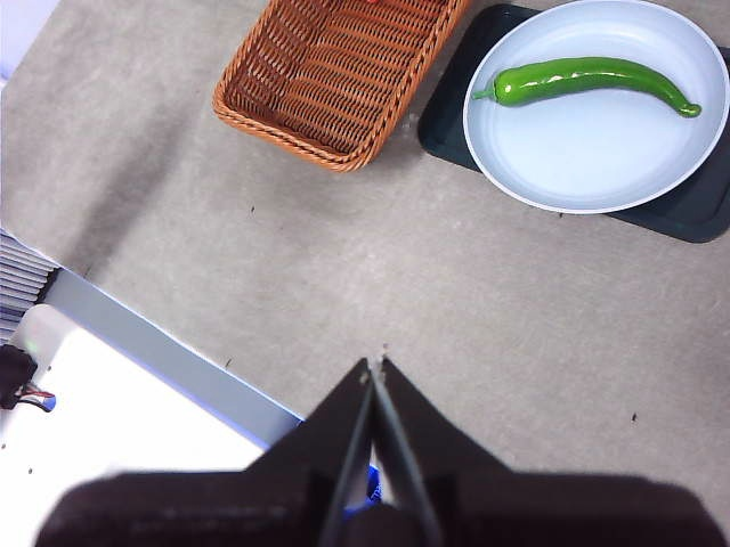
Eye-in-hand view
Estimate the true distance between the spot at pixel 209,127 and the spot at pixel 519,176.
34.9cm.
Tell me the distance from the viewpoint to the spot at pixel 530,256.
42.7cm.
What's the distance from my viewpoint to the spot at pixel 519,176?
44.1cm.
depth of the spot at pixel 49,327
62.4cm.
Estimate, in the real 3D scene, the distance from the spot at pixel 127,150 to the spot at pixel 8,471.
38.4cm.
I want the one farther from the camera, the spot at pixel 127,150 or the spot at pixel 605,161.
The spot at pixel 127,150.
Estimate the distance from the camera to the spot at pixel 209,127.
58.0cm.
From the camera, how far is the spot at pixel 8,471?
56.8cm.
